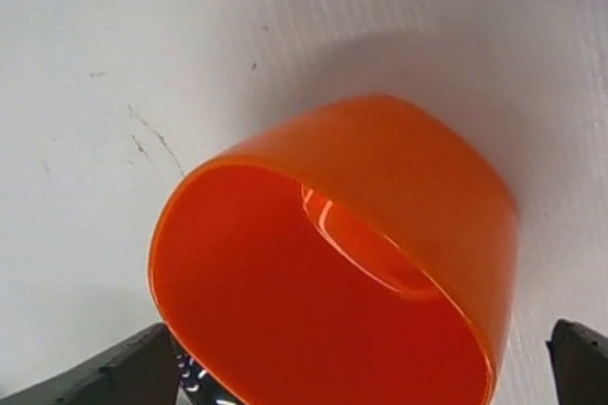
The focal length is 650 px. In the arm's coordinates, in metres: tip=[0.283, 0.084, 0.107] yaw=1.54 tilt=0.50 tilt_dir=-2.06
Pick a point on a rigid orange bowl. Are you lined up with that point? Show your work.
Rigid orange bowl: at (337, 284)
Going straight down, the gripper lands at: (462, 194)
Offset right in the image ≈ -0.053 m
Offset up in the image ≈ -0.066 m
Image right, in the arm's axes = (cos(yaw), sin(yaw)) = (cos(1.54), sin(1.54)) = (0.031, 1.000)
Image up, in the arm's axes = (-sin(yaw), cos(yaw)) = (-1.000, 0.031)
Move = offset right · image right + offset up · image up = -0.053 · (0.031, 1.000) + (-0.066) · (-1.000, 0.031) = (0.064, -0.055) m
New position = tip + move = (0.283, 0.084) + (0.064, -0.055) = (0.347, 0.029) m
Distance to move = √(0.064² + (-0.055)²) = 0.084 m
Lined up (within 0.02 m)? 0.084 ≥ 0.02, so no
